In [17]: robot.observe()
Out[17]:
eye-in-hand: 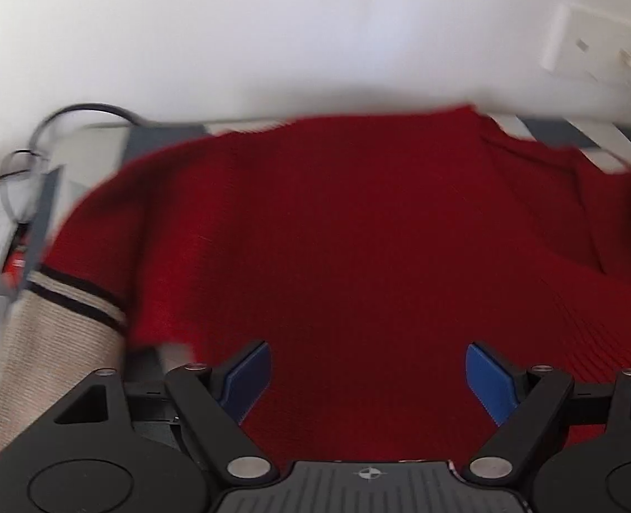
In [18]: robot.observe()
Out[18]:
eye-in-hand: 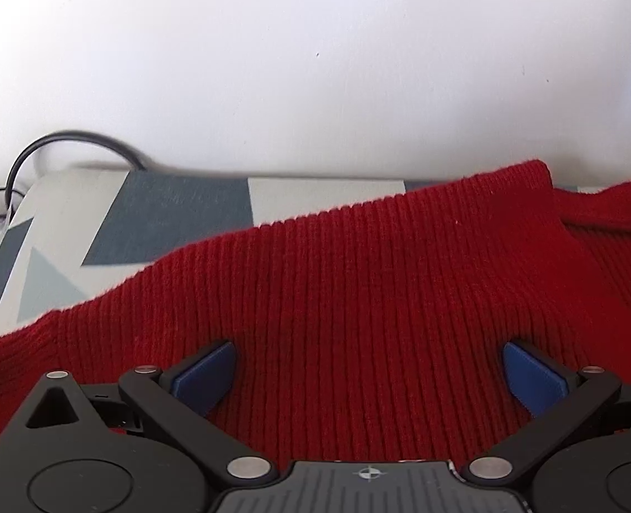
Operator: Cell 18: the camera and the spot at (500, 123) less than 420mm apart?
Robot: yes
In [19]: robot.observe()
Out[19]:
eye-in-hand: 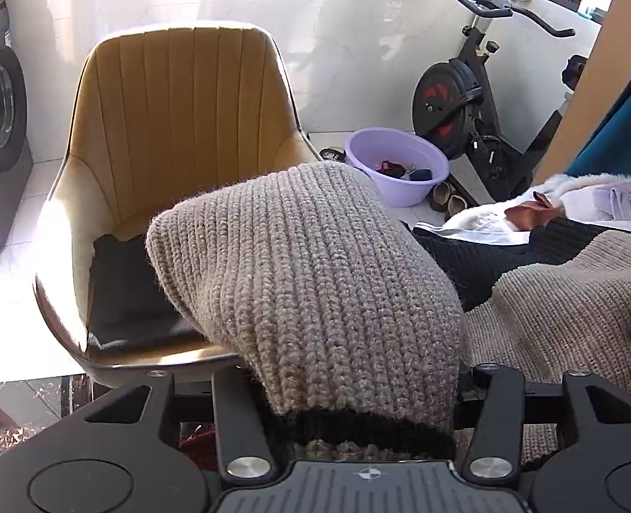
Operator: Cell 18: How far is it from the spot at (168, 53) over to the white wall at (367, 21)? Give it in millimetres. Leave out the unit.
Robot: 115
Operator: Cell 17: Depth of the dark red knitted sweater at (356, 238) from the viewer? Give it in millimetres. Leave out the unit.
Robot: 285
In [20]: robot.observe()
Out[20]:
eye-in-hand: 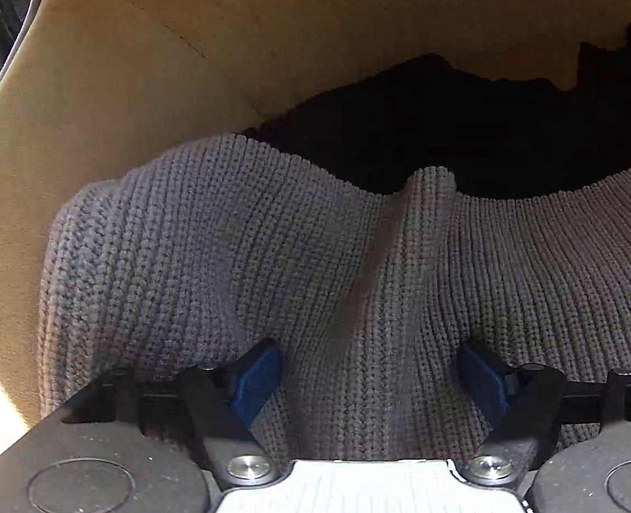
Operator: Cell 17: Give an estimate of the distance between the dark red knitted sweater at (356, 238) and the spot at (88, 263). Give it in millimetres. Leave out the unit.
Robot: 187
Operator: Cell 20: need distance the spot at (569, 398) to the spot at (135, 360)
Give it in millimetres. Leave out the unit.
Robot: 107
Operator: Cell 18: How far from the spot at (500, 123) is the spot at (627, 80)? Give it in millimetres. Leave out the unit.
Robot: 88
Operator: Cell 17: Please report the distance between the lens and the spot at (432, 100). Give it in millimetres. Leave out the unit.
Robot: 409
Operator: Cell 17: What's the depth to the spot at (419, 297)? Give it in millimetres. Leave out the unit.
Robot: 255
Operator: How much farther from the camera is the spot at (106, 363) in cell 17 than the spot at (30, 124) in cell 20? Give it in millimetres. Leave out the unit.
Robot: 117
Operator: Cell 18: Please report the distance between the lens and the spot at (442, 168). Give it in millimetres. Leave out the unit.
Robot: 233
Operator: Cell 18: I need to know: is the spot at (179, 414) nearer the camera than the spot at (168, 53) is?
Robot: yes
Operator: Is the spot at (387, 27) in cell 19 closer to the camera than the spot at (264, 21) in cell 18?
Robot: no
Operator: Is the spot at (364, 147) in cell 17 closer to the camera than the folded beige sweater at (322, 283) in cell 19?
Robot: no
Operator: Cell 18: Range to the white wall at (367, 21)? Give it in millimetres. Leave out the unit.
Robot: 184
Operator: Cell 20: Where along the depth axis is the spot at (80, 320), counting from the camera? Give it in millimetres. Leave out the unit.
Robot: 90
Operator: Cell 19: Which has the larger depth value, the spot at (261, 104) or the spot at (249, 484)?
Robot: spot at (261, 104)
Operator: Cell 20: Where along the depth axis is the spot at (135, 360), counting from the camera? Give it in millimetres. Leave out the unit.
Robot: 98
